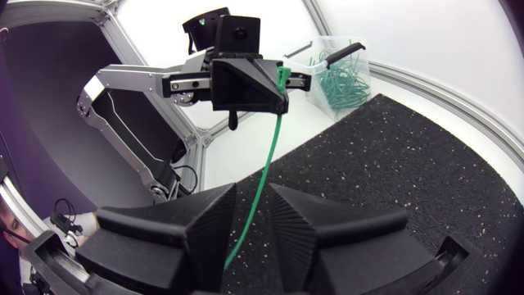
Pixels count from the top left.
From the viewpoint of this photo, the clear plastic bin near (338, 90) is 42 cm away.
